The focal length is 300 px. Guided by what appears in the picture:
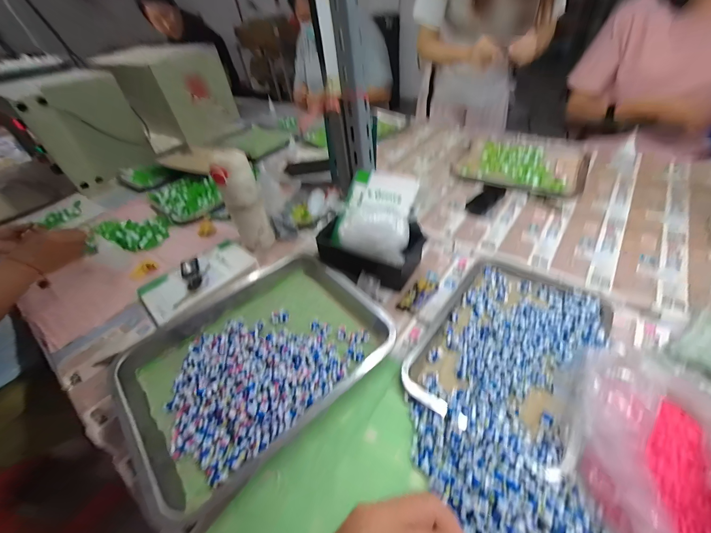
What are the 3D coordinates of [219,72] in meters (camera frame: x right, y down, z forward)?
(-0.655, -0.936, 1.450)

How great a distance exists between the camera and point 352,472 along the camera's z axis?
1.200ft

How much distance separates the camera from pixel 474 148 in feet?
3.052

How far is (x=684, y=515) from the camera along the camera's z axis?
0.282 meters

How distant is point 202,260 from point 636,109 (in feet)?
3.934

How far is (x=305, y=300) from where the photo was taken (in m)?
0.531

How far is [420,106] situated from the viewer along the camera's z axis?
4.358 feet

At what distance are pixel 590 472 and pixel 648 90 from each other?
116.5 cm

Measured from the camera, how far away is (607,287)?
0.514 metres

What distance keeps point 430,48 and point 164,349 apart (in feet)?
3.857

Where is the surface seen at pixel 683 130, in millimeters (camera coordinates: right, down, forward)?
(875, -364, 804)

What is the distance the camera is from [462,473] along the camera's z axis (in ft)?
1.073

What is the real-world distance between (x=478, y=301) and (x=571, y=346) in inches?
5.44

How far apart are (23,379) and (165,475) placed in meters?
0.657

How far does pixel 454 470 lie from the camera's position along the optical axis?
331mm

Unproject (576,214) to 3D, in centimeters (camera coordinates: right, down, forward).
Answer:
(48.8, -11.6, 66.7)

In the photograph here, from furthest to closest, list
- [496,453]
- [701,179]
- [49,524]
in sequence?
[49,524] > [701,179] > [496,453]

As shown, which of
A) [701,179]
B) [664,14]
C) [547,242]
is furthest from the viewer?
[664,14]

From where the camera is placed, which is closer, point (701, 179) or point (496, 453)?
point (496, 453)

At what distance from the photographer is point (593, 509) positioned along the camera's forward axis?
0.985ft

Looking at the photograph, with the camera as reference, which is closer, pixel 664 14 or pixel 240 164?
pixel 240 164

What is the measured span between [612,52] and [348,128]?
93.6cm

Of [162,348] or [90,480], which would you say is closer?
[162,348]
